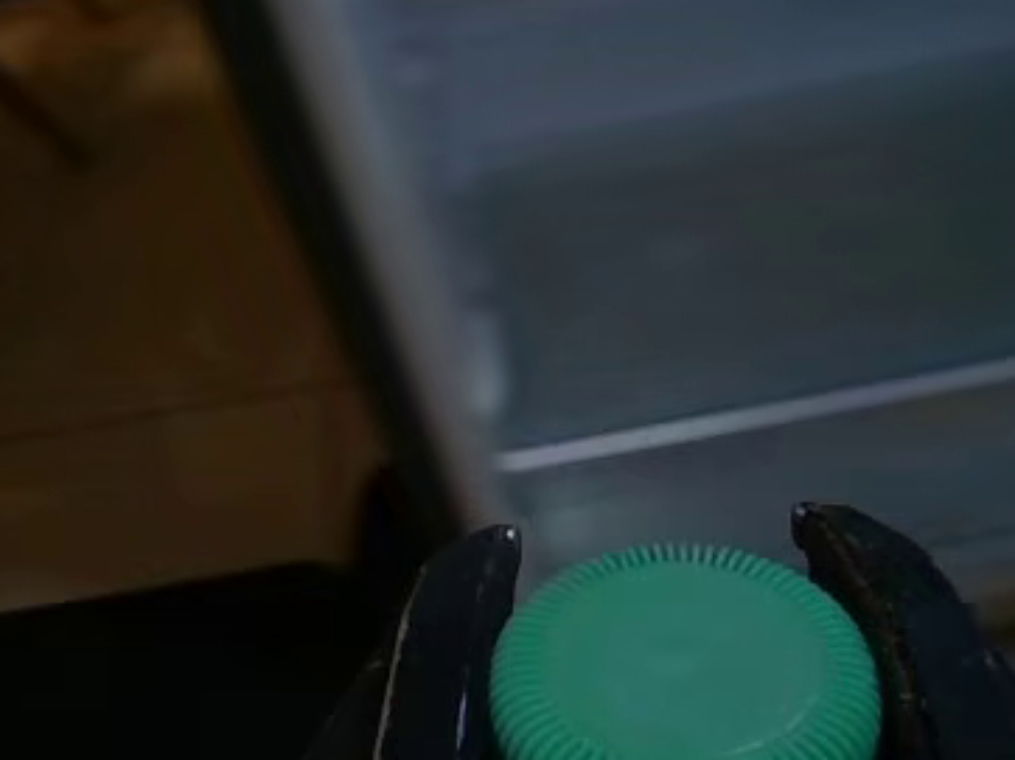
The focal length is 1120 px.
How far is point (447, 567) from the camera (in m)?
0.093
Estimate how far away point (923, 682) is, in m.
0.077
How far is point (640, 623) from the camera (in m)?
0.083
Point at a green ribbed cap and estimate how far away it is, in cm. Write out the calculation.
Location: (685, 708)
Opposite edges: (500, 751), (873, 751)
Size in the image = 873 - 500 = 373 px
Physical size: about 2.5 cm
Distance = focal length * physical size / size in the image = 1120 * 2.5 / 373 = 7.5 cm
